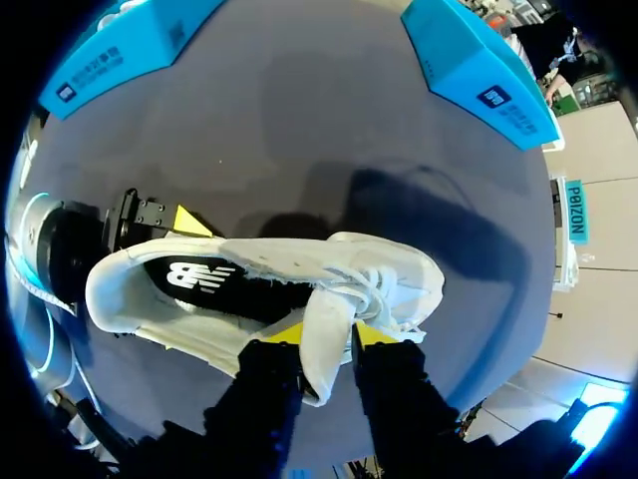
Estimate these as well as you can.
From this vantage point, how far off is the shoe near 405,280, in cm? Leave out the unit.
15.3
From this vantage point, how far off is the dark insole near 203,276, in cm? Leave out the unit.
13.9
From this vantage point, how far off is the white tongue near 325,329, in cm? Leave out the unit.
10.0
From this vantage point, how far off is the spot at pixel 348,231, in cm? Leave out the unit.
21.4
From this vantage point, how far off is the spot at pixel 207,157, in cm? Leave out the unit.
17.4
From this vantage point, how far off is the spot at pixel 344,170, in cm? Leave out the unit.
21.3
